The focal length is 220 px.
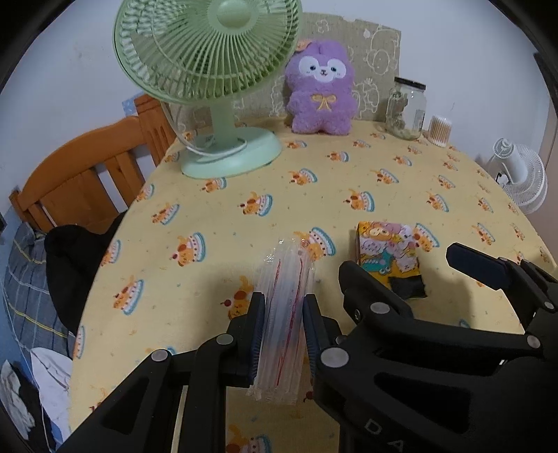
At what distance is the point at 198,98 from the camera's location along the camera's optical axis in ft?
0.57

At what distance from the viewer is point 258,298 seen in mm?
104

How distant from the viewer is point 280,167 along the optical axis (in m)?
0.28

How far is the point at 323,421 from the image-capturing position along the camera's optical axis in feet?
0.31

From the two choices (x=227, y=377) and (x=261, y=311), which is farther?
(x=261, y=311)

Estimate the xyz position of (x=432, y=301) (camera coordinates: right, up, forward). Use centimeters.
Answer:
(12.5, -4.8, 14.1)

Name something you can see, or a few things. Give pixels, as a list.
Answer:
- clear straw packet [285,314]

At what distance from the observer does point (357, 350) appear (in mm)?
56

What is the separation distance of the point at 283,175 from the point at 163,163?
23.6cm

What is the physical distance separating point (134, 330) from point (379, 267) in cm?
19.9

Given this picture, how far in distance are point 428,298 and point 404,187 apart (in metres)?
0.16

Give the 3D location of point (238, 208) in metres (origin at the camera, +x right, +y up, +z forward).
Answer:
(-0.047, 0.038, 0.228)

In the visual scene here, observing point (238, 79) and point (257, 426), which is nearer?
point (257, 426)

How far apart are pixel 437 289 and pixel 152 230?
297mm

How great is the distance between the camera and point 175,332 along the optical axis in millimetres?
139

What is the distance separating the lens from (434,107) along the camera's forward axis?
1.309 ft

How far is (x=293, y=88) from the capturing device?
0.34 m

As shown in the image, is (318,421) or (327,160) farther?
(327,160)
